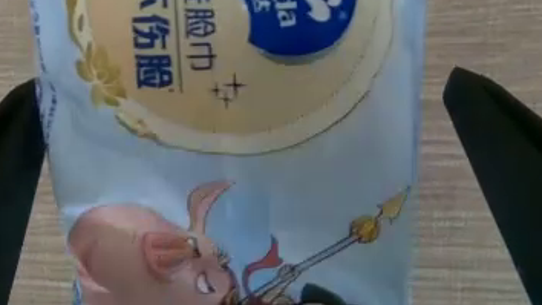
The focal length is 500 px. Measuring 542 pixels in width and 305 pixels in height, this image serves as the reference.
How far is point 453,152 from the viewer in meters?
0.197

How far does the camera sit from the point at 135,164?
8.5 centimetres

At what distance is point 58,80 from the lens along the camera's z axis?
0.084m

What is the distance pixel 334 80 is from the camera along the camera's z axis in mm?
83

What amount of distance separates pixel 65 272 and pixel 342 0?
0.185 meters

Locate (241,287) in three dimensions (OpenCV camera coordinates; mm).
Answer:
(-6, 24, 91)

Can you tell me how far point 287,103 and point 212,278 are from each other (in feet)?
0.112

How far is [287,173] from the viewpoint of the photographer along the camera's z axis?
0.287 feet

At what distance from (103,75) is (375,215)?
0.053 meters

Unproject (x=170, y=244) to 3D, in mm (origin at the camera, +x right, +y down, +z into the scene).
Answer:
(-18, 17, 90)

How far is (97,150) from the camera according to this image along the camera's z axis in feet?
0.281

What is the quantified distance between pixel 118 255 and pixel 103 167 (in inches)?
0.66

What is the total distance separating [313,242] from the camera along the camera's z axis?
9.1 centimetres

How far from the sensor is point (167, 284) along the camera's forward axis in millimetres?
92

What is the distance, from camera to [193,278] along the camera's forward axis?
91mm

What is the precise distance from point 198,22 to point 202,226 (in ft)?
0.116

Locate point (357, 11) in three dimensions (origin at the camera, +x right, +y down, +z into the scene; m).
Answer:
(0.014, -0.023, 0.081)
